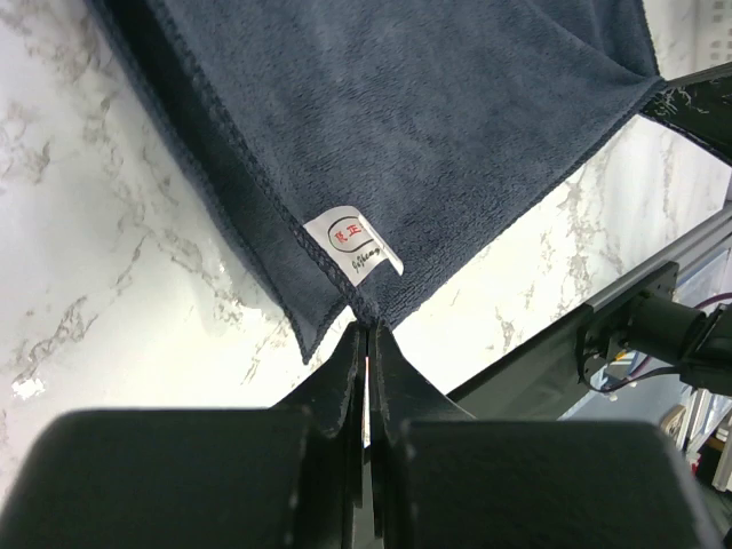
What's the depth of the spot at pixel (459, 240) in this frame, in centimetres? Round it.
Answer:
Close to 18 cm.
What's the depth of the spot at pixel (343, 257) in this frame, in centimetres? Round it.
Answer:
Close to 14 cm.
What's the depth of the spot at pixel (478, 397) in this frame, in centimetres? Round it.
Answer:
Close to 36 cm.
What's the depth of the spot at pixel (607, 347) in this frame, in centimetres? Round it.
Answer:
Close to 46 cm.
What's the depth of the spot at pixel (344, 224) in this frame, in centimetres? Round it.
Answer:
Close to 14 cm.
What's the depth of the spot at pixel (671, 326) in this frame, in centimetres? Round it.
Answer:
Close to 44 cm.
